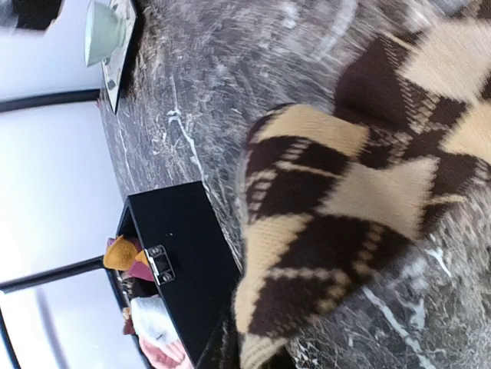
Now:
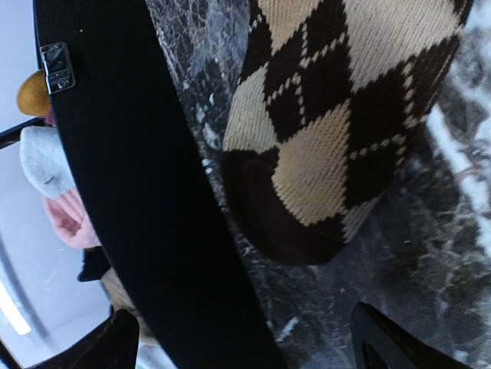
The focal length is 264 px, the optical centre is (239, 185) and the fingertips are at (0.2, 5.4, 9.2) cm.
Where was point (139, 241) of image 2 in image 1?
out of view
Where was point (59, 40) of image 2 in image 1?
[157, 242]
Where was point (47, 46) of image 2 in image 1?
[151, 248]
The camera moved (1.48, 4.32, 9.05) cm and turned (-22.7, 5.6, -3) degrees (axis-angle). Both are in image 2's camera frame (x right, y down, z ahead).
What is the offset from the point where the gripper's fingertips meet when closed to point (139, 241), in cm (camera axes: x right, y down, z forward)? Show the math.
Same point in image 1: out of view, so can't triangulate
Estimated depth ≈ 13.4 cm
Right of the camera ≈ -5.4 cm
Down from the camera ≈ 3.1 cm
From the fingertips = (right, down, depth) − fingertips = (-5.4, 3.1, 13.4) − (0.2, 5.4, 9.2) = (-5.6, -2.3, 4.2) cm
Between the fingers? no
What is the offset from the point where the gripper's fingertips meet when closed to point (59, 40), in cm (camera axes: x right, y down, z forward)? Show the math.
Same point in image 1: (157, 242)
Lens distortion: too large to triangulate
Estimated depth ≈ 10.9 cm
Right of the camera ≈ -10.2 cm
Down from the camera ≈ -8.2 cm
From the fingertips = (right, down, depth) − fingertips = (-10.2, -8.2, 10.9) − (0.2, 5.4, 9.2) = (-10.4, -13.6, 1.7) cm
Between the fingers? no
